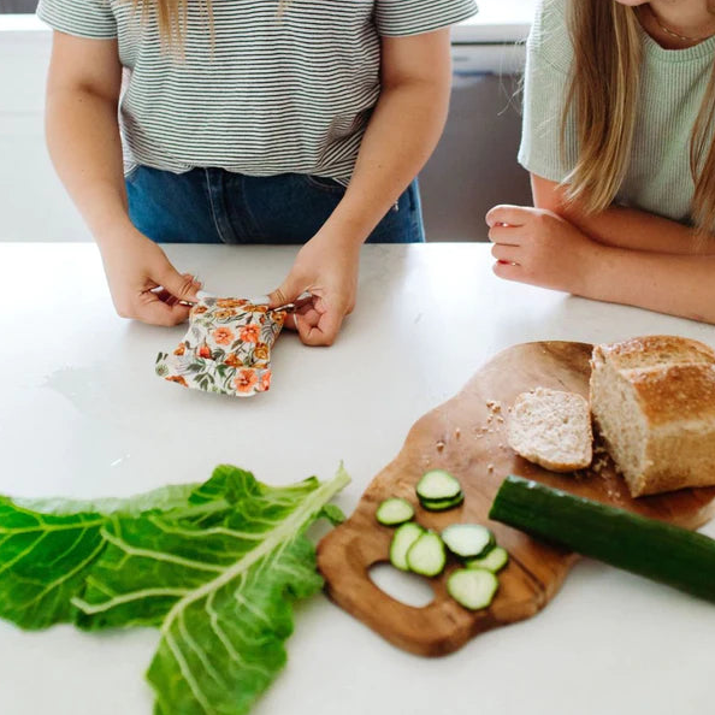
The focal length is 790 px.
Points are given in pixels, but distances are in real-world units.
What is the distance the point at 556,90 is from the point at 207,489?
78cm

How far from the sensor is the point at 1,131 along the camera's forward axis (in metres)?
2.13

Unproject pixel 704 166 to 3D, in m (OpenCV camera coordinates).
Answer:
(0.49, -0.27, 1.12)

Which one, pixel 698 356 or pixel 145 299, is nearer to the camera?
pixel 698 356

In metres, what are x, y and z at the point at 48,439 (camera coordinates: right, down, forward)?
(-0.37, 0.10, 0.94)

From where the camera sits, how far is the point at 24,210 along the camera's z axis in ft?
7.32

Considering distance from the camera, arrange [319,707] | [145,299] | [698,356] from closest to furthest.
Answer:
[319,707] → [698,356] → [145,299]

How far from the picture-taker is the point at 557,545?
769mm

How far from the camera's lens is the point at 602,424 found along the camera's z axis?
36.1 inches

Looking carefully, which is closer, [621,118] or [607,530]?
[607,530]

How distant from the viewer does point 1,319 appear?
1160 millimetres

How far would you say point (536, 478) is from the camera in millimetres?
860

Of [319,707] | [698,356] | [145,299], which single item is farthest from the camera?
[145,299]

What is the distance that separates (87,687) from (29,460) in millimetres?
329

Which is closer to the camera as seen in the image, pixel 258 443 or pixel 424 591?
pixel 424 591

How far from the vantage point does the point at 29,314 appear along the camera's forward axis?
1.17 meters

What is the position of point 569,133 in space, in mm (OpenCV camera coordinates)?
(318, -336, 1183)

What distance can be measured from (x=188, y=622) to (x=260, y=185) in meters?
0.77

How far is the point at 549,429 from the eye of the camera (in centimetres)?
90

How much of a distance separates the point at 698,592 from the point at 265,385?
1.74 feet

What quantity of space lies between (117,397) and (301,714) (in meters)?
0.50

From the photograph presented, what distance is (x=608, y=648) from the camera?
694mm

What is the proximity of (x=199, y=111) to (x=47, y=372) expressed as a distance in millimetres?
450
